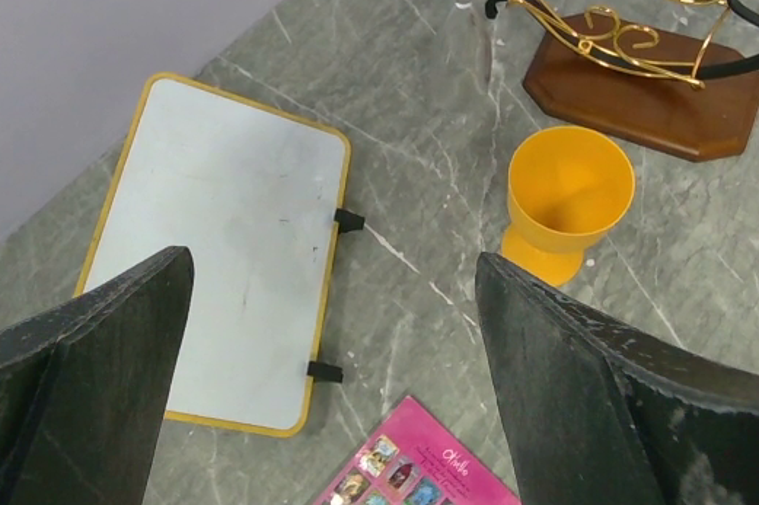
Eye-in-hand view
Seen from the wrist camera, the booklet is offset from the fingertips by 61 mm to the right.
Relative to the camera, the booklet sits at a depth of 476 mm.
